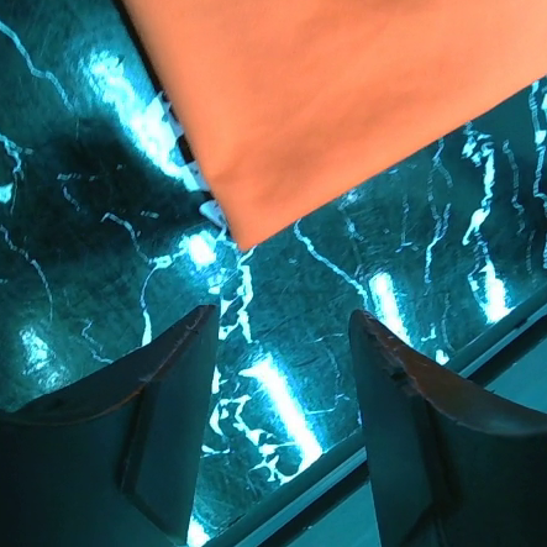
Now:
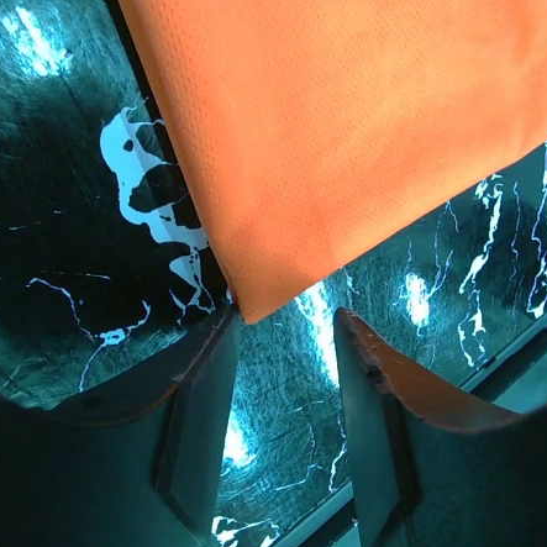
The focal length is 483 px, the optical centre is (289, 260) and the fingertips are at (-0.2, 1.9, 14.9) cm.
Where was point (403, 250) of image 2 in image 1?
[398, 201]
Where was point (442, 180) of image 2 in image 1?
[411, 131]
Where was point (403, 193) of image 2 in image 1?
[370, 143]
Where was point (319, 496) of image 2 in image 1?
[350, 426]
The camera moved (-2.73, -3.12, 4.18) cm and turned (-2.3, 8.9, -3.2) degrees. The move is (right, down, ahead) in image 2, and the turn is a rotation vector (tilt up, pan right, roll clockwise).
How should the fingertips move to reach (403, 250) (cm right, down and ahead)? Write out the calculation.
Match in image 1: (398, 201)
Lens distortion: small
With the camera's turn undone = (398, 201) rotated by (2.3, -8.9, 3.2) degrees = (325, 187)
Parallax in x = 325 - 403 = -78 px
Pixels from centre = 325 - 289 = 36 px
Depth = (focal length × move right - pixels from centre × move ahead) / parallax = (483 × (-2.73) - 36 × 4.18) / (-78) = (-1318.59 - 150.48) / (-78) = -1469.07 / (-78) = 18.8 cm
Right of the camera = (x - centre x) × depth / focal length = (403 - 289) × 18.8 / 483 = 4.4 cm
Down from the camera = (y - centre y) × depth / focal length = (250 - 260) × 18.8 / 483 = -0.4 cm
From the fingertips = (right, down, depth) - fingertips = (4.4, -0.4, 18.8) - (-0.2, 1.9, 14.9) = (4.6, -2.3, 3.9) cm
Between the fingers? no
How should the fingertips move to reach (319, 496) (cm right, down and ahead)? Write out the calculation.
Match in image 1: (350, 426)
Lens distortion: small
With the camera's turn undone = (350, 426) rotated by (2.3, -8.9, 3.2) degrees = (266, 405)
Parallax in y = 405 - 496 = -91 px
Pixels from centre = 405 - 260 = 145 px
Depth = (focal length × move down - pixels from centre × move ahead) / parallax = (483 × (-3.12) - 145 × 4.18) / (-91) = (-1506.96 - 606.1) / (-91) = -2113.06 / (-91) = 23.2 cm
Right of the camera = (x - centre x) × depth / focal length = (319 - 289) × 23.2 / 483 = 1.4 cm
Down from the camera = (y - centre y) × depth / focal length = (496 - 260) × 23.2 / 483 = 11.3 cm
From the fingertips = (right, down, depth) - fingertips = (1.4, 11.3, 23.2) - (-0.2, 1.9, 14.9) = (1.6, 9.4, 8.3) cm
Between the fingers? no
